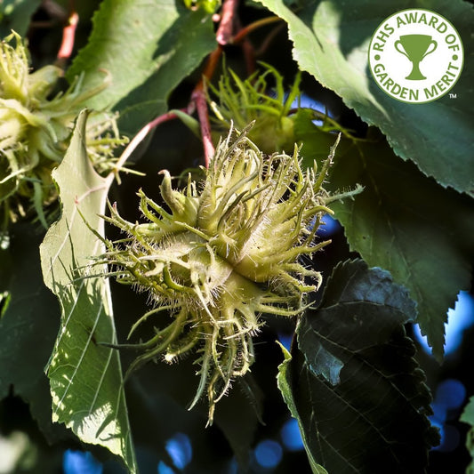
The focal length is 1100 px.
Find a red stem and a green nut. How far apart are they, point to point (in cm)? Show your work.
Red stem: at (204, 122), depth ≈ 28.1 cm
Green nut: at (221, 258), depth ≈ 24.8 cm
Difference in the image plane ≈ 3.4 cm
Depth difference = 28.1 − 24.8 = 3.3 cm
Total distance = √(difference in the image plane² + depth difference²) = √(3.4² + 3.3²) = 4.7 cm
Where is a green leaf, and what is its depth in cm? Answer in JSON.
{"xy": [83, 311], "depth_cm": 26.2}
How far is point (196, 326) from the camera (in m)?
0.249
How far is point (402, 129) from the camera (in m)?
0.285
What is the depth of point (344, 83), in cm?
28.4
